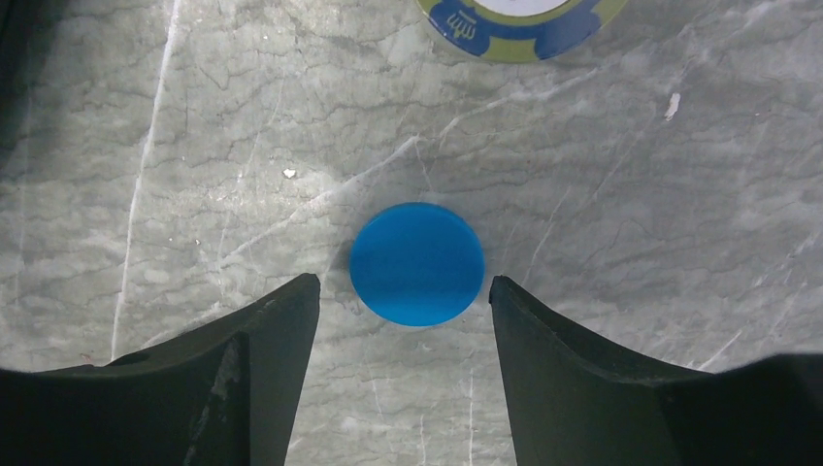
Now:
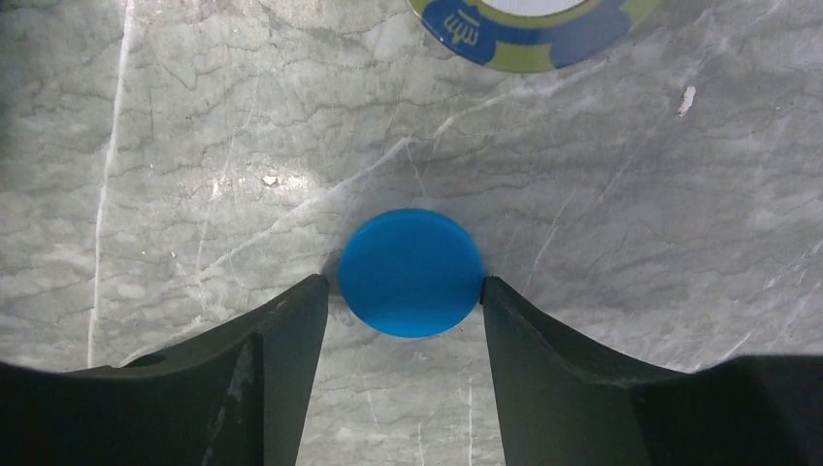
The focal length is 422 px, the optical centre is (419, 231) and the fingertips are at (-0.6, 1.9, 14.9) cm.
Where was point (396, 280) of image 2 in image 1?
[403, 269]
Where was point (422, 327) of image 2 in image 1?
[426, 317]
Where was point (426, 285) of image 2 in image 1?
[431, 275]
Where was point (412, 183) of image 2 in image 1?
[420, 178]
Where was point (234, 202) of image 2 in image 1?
[256, 193]
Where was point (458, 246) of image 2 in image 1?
[461, 238]
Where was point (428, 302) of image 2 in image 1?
[432, 291]
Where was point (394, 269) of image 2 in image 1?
[401, 258]
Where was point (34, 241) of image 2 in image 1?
[73, 226]
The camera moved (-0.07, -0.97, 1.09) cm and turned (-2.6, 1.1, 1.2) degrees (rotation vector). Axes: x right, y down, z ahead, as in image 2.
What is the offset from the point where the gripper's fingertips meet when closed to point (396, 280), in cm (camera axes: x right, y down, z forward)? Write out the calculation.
In image 1: (403, 269)
Lens distortion: small
With the camera's turn undone = (403, 269) rotated by (2.6, -1.1, -1.2) degrees = (396, 250)
Shift in y = 250 - 280 = -30 px
Pixels from centre = 250 - 231 = 19 px
Depth = (focal length * move down - pixels from centre * move ahead) / shift = (422 * (-0.97) - 19 * 1.09) / (-30) = (-409.34 - 20.71) / (-30) = -430.05 / (-30) = 14.3 cm
Right of the camera = (x - centre x) * depth / focal length = (396 - 419) * 14.3 / 422 = -0.8 cm
Down from the camera = (y - centre y) * depth / focal length = (280 - 231) * 14.3 / 422 = 1.7 cm
From the fingertips = (right, down, depth) - fingertips = (-0.8, 1.7, 14.3) - (-0.6, 1.9, 14.9) = (-0.2, -0.2, -0.6) cm
Between the fingers? yes
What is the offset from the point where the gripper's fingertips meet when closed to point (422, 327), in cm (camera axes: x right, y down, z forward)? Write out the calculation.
In image 1: (426, 317)
Lens distortion: small
With the camera's turn undone = (426, 317) rotated by (2.6, -1.1, -1.2) degrees = (419, 297)
Shift in y = 297 - 327 = -30 px
Pixels from centre = 297 - 231 = 66 px
Depth = (focal length * move down - pixels from centre * move ahead) / shift = (422 * (-0.97) - 66 * 1.09) / (-30) = (-409.34 - 71.94) / (-30) = -481.28 / (-30) = 16.0 cm
Right of the camera = (x - centre x) * depth / focal length = (422 - 419) * 16.0 / 422 = 0.1 cm
Down from the camera = (y - centre y) * depth / focal length = (327 - 231) * 16.0 / 422 = 3.6 cm
From the fingertips = (right, down, depth) - fingertips = (0.1, 3.6, 16.0) - (-0.6, 1.9, 14.9) = (0.7, 1.7, 1.1) cm
Between the fingers? no
